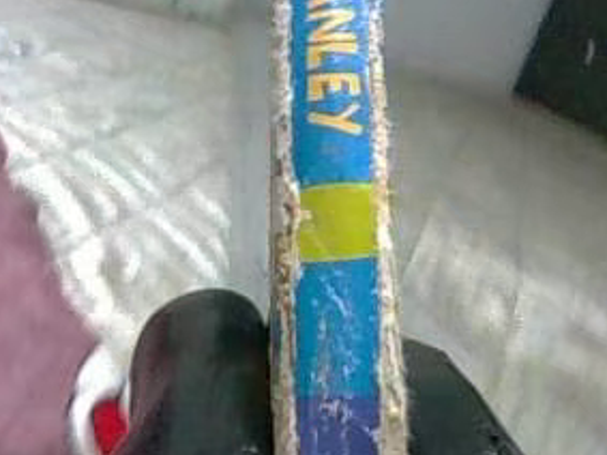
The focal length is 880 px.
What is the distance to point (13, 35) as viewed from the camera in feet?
3.289

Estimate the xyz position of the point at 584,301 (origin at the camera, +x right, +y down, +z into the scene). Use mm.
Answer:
(247, 67, 787)

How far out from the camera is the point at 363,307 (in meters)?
0.066

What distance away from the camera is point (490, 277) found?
0.760m

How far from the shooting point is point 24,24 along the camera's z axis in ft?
3.546

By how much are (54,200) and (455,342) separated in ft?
0.985

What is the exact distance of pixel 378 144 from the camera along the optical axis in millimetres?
73

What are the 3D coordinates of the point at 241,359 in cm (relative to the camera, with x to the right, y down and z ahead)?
(-0.6, 1.2, 7.6)

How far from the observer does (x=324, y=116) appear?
2.94 inches

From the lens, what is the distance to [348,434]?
63 mm

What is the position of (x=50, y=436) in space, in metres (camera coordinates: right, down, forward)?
(-0.097, 0.080, 0.322)

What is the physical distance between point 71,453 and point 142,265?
0.255 meters

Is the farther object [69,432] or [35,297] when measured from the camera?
[35,297]

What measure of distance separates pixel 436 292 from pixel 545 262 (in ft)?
0.691

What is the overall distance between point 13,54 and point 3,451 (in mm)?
702

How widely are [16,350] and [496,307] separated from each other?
17.03 inches

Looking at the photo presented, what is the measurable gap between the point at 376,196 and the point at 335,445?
0.79 inches

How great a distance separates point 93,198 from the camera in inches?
25.07

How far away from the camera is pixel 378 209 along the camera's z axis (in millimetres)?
70
